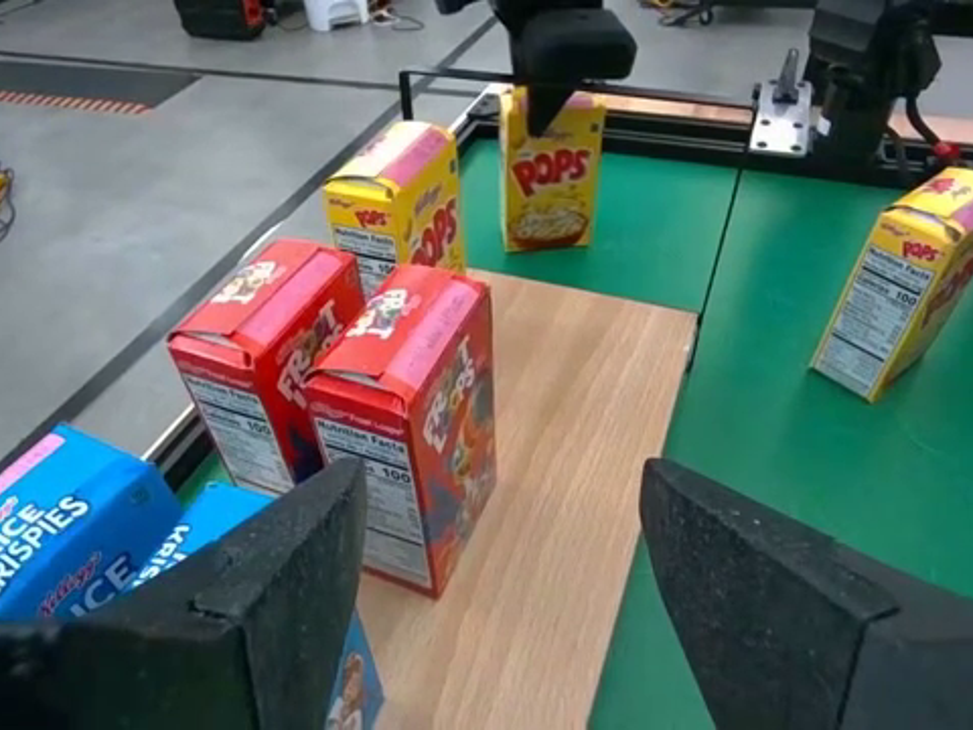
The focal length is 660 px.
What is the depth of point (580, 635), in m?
0.27
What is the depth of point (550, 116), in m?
0.47
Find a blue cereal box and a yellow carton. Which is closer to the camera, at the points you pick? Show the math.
Blue cereal box: pixel (37, 550), depth ≈ 17.4 cm
Yellow carton: pixel (933, 236), depth ≈ 33.6 cm
Compare the depths: 17.4 < 33.6
Closer: blue cereal box
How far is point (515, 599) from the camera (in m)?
0.29
